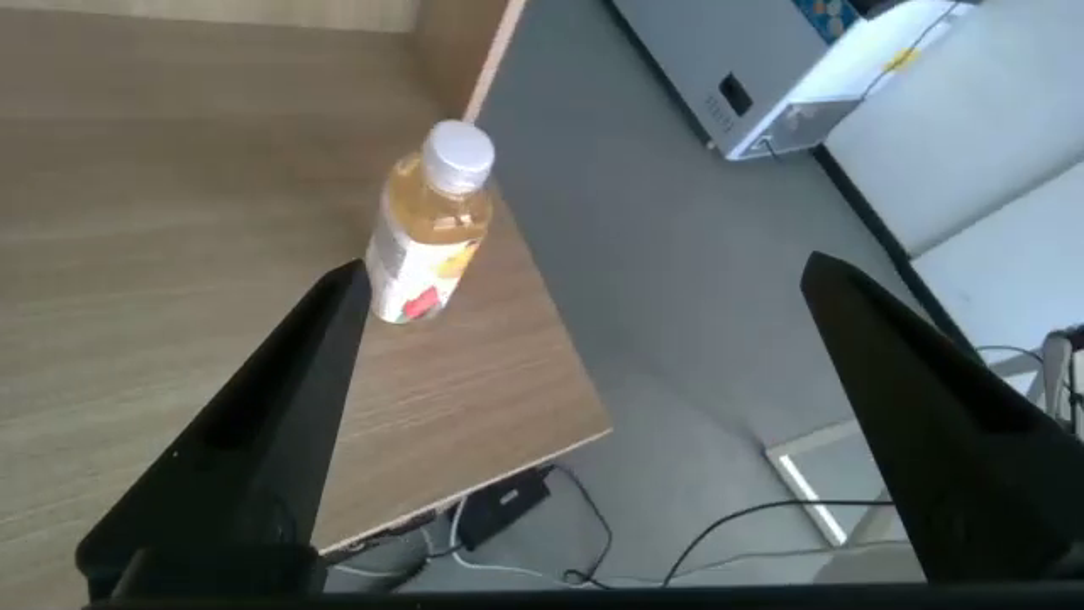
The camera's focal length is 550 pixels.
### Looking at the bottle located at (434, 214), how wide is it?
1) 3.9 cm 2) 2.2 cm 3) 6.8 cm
3)

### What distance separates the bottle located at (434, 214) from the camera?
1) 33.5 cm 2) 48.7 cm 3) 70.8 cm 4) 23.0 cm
1)

